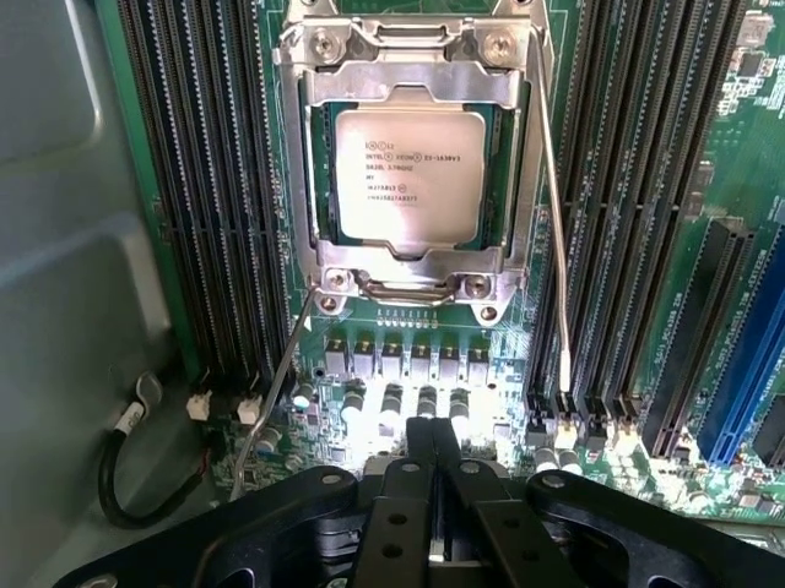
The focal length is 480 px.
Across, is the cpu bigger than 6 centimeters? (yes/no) No
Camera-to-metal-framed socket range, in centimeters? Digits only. 12.9
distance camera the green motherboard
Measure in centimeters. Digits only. 17.7
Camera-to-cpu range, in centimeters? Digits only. 14.1
